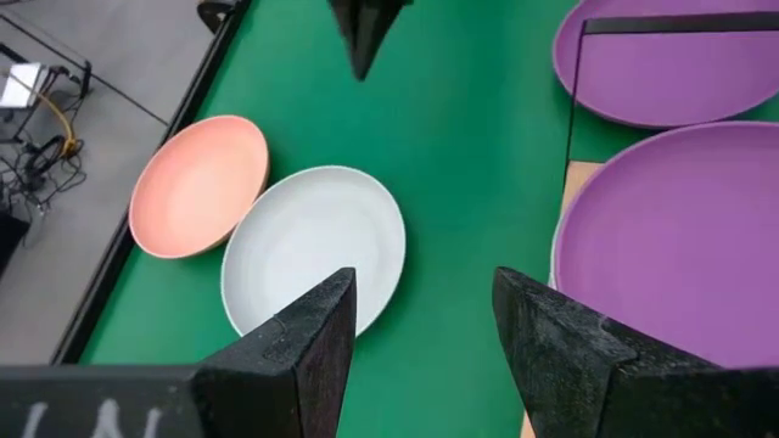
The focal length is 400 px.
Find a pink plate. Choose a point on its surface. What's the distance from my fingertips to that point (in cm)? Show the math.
Where the fingertips would meet: at (429, 292), depth ≈ 11.0 cm
Pink plate: at (203, 177), depth ≈ 50.2 cm
Forward = object depth − fingertip depth = 50.2 − 11.0 = 39.2 cm
Right of the fingertips ≈ -25.1 cm
Down from the fingertips ≈ -7.8 cm
Total distance = √(forward² + right² + down²) = √(39.2² + (-25.1)² + (-7.8)²) = 47.2 cm
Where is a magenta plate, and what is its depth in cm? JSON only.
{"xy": [666, 245], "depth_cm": 25.7}
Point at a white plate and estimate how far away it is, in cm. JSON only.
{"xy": [320, 225], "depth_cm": 41.1}
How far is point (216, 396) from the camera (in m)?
0.037
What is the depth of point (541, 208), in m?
0.356
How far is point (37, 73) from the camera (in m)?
2.422
